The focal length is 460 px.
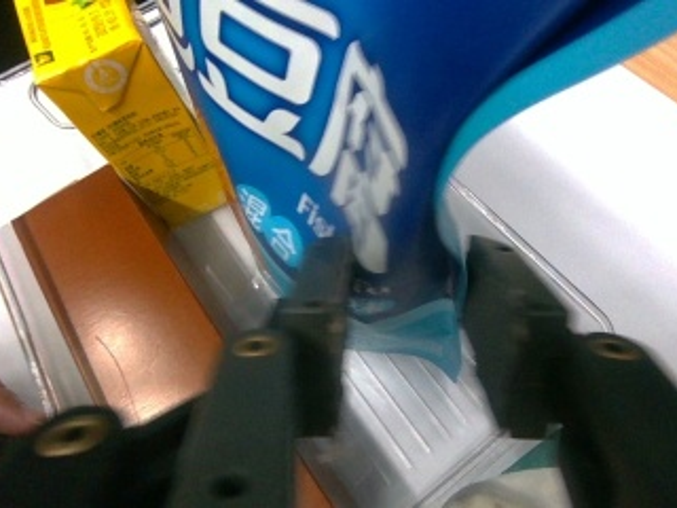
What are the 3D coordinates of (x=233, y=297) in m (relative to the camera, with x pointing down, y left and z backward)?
(0.022, 0.054, -0.242)

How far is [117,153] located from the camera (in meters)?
0.20

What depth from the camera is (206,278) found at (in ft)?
0.82

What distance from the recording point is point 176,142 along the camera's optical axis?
213 millimetres

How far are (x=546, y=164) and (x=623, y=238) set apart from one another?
2.27 inches

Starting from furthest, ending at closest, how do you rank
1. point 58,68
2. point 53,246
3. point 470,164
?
point 470,164
point 53,246
point 58,68

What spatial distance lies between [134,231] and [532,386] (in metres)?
0.17

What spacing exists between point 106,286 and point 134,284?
1.1 cm

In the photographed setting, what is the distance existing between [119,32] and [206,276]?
0.12 m

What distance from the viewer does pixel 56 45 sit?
17.1 cm

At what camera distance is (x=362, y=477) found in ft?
0.64

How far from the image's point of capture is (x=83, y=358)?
0.561 ft

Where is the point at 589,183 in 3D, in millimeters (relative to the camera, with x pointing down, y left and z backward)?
(-39, -138, -246)

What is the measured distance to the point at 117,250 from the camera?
191 mm

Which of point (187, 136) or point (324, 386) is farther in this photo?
point (187, 136)

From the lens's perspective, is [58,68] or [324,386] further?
[58,68]

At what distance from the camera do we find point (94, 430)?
59 mm

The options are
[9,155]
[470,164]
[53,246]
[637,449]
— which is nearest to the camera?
[637,449]

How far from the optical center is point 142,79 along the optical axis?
0.18 metres

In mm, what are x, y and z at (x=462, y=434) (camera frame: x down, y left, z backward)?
(79, -54, -198)

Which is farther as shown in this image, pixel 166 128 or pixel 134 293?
pixel 166 128

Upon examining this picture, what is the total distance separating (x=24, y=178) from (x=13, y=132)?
0.142ft

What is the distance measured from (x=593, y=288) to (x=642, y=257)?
0.105ft
